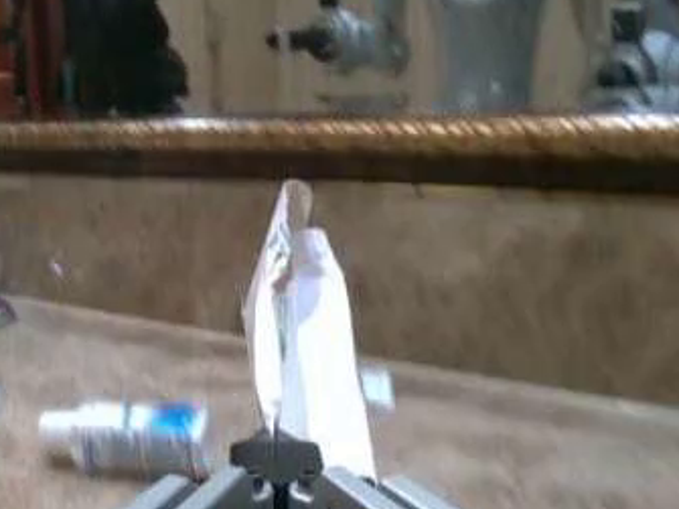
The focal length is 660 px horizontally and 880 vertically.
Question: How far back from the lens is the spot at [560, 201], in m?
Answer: about 0.570 m

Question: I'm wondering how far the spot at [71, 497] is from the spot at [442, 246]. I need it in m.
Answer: about 0.350 m

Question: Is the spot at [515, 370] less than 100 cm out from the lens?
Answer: yes

